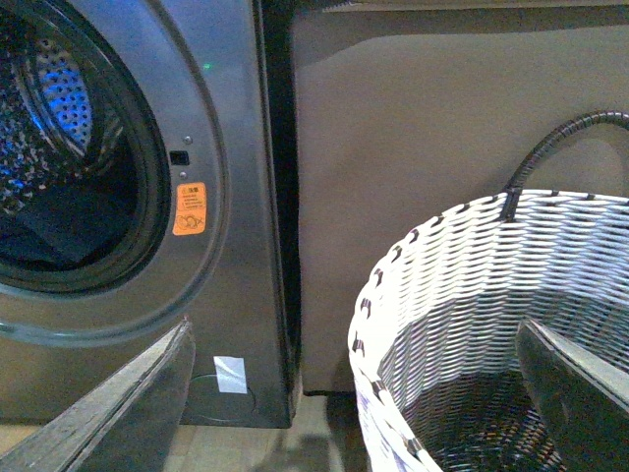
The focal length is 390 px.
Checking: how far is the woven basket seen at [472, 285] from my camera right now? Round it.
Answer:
Approx. 41cm
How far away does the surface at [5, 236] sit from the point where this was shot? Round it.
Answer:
Approx. 51cm
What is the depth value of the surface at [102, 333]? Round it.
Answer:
Approx. 54cm
